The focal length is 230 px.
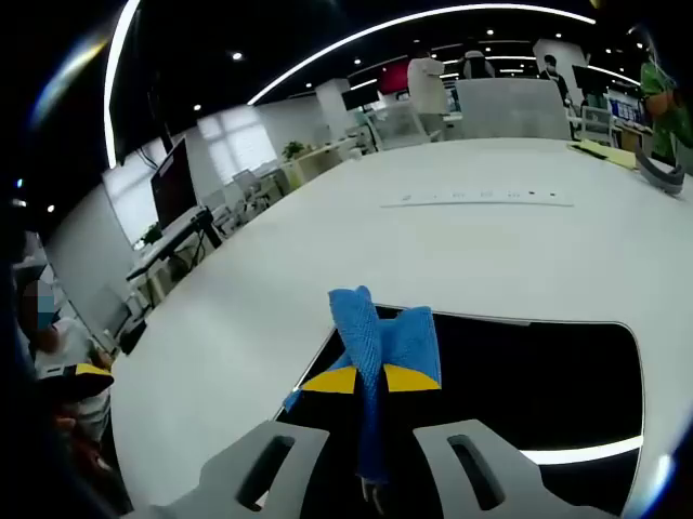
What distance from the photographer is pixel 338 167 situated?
0.878m

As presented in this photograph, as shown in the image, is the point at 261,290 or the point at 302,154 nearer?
the point at 261,290

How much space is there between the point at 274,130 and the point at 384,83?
306.5 cm

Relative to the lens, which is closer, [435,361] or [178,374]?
[435,361]

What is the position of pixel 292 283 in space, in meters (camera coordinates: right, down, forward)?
(-0.076, 0.022, 0.252)

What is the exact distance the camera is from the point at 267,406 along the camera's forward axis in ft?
0.429

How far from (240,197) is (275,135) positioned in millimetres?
1781

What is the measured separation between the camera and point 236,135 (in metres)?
3.522

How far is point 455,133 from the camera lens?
6.214 ft

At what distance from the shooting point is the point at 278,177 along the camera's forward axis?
3468mm

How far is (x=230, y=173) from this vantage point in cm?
359.0

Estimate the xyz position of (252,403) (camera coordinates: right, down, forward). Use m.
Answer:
(-0.080, 0.105, 0.135)

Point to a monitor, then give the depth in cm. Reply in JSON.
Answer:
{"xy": [174, 184], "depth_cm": 49.4}

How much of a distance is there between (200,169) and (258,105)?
191.0 centimetres

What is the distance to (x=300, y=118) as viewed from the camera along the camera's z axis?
443.4 centimetres

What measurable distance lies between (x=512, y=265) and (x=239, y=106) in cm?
530.9

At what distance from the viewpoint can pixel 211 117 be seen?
9.966 ft

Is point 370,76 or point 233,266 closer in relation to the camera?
point 233,266
